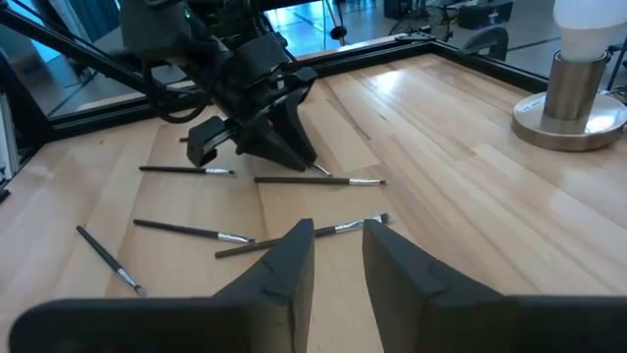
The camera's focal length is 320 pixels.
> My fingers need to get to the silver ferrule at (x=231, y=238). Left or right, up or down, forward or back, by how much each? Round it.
8 cm left, 9 cm down and 15 cm forward
